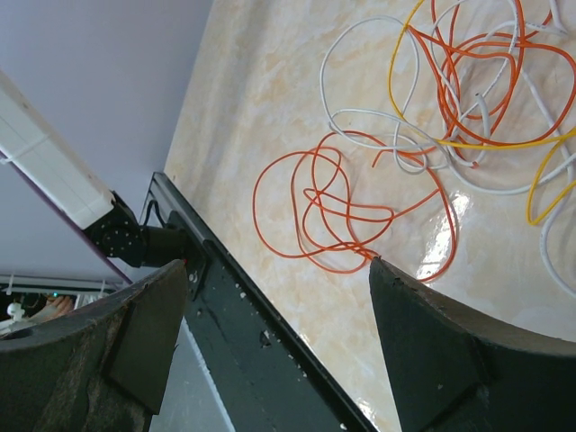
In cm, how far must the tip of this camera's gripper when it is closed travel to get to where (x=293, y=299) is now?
19.3

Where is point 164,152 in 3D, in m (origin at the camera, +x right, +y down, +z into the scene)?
(-0.278, -0.149, 0.791)

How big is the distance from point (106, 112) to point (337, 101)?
22.27 inches

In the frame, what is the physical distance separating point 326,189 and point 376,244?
80 millimetres

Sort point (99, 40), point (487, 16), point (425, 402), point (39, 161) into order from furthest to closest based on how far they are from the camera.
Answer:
point (99, 40) > point (39, 161) > point (487, 16) > point (425, 402)

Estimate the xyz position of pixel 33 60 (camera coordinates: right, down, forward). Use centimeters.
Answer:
(-45.0, -28.0, 61.7)

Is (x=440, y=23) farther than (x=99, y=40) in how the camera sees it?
No

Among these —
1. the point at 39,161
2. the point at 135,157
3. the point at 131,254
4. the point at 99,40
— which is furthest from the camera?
the point at 135,157

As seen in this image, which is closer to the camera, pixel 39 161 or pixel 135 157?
pixel 39 161

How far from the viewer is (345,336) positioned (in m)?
0.276

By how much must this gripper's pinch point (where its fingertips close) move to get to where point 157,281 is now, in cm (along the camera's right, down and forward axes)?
(-3.8, 0.0, -3.6)

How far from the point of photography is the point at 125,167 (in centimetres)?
76.4

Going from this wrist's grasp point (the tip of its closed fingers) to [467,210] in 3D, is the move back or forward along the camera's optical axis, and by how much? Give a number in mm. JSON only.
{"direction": "forward", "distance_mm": 66}

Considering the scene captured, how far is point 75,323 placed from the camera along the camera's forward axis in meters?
0.080

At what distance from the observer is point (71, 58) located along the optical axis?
2.106 ft

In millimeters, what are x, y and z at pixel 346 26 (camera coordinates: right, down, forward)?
(56, -186, 338)

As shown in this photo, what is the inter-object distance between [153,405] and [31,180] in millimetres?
415

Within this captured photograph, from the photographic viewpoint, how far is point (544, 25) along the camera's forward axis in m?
0.196

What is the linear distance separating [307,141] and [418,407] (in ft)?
0.961

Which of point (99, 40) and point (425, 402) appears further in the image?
point (99, 40)

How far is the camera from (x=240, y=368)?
0.377 m

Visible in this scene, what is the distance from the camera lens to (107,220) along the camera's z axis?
461 mm

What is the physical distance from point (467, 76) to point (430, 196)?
0.268 feet

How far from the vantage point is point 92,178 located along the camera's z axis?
0.448 meters

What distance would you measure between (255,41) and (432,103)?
33.4 cm

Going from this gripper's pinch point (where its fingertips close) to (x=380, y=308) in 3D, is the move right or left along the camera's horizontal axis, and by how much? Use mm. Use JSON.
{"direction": "right", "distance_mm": 39}

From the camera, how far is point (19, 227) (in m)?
0.700
